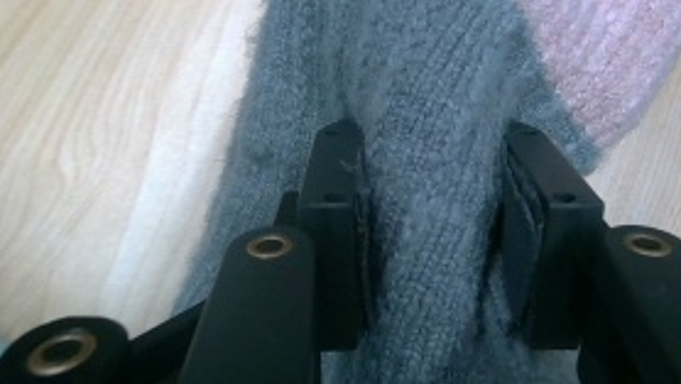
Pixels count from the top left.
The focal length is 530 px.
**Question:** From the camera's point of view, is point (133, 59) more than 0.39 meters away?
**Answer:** nope

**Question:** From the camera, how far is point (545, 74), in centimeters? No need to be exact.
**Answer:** 12 centimeters

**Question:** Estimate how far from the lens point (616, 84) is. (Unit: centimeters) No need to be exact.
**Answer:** 12 centimeters

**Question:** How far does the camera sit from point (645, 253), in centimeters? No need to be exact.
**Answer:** 7 centimeters

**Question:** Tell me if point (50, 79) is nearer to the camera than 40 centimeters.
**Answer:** yep

